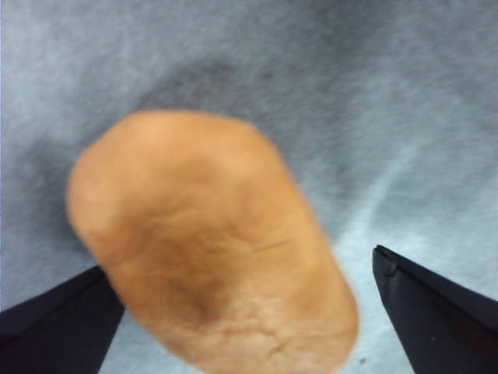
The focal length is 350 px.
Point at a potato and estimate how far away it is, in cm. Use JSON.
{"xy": [209, 242], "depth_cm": 9.8}
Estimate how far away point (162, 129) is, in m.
0.095
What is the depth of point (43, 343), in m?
0.082
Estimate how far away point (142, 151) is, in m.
0.093
